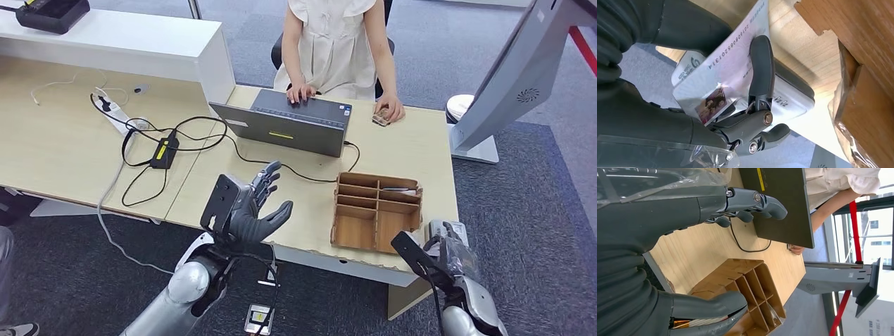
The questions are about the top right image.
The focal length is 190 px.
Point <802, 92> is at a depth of 16 cm.
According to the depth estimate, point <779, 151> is 233 cm from the camera.
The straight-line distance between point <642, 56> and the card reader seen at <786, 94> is 145 cm.
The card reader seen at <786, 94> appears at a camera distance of 16 cm.
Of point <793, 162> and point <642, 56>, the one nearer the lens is point <642, 56>.
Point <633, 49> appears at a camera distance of 132 cm.
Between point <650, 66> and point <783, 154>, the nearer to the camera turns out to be point <650, 66>.
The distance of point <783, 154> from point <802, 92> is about 243 cm.
